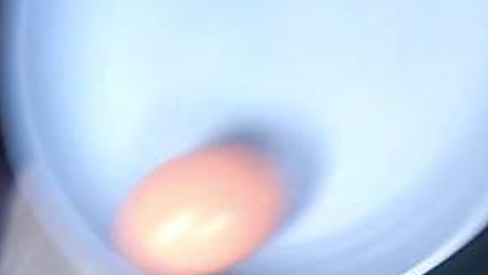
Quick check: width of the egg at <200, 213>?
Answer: 0.040 m
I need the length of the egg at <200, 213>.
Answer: 0.060 m
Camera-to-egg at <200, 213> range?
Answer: 0.244 m
